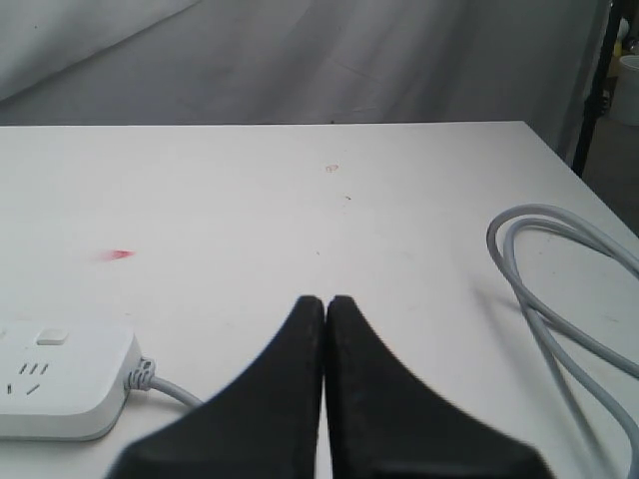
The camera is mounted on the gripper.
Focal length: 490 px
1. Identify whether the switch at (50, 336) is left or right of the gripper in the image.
left
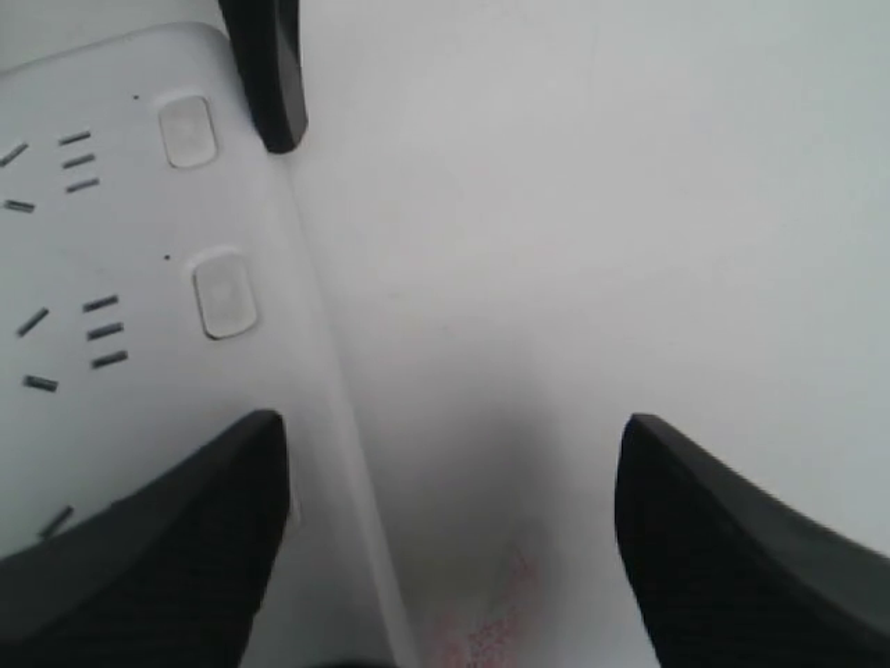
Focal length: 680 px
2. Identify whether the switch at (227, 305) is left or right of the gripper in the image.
left
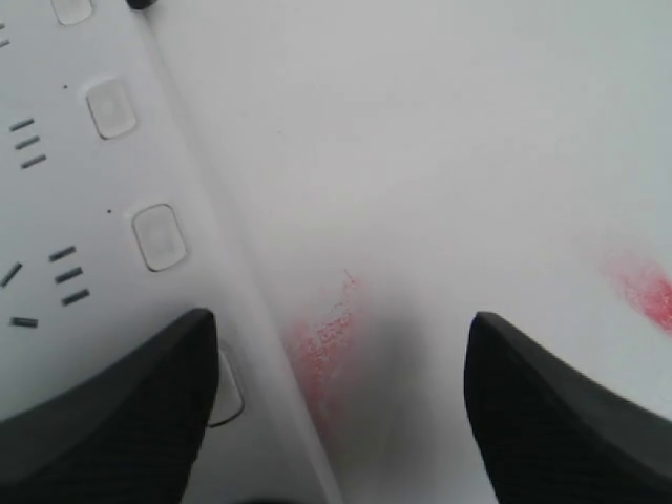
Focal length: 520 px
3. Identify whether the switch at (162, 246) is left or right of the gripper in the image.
left
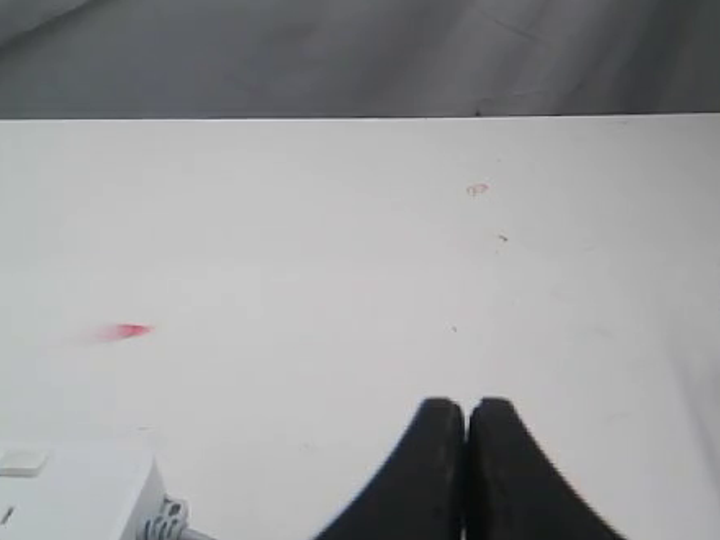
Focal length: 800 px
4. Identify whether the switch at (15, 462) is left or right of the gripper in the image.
left
